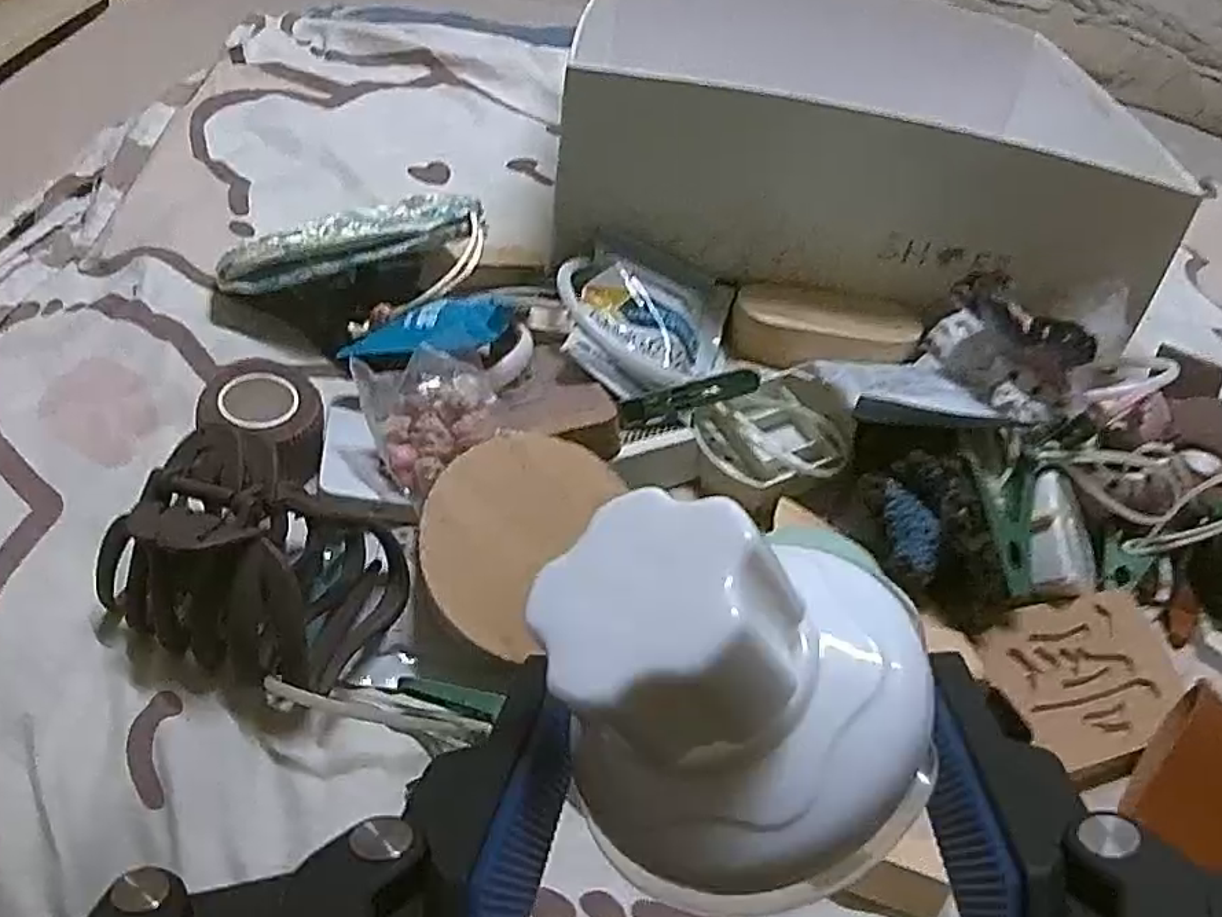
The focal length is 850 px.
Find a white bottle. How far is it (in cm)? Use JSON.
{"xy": [747, 689], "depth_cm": 8.9}
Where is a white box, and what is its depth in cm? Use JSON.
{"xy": [770, 125], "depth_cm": 32.8}
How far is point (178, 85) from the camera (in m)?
0.45
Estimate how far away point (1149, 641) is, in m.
0.26
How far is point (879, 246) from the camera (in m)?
0.36
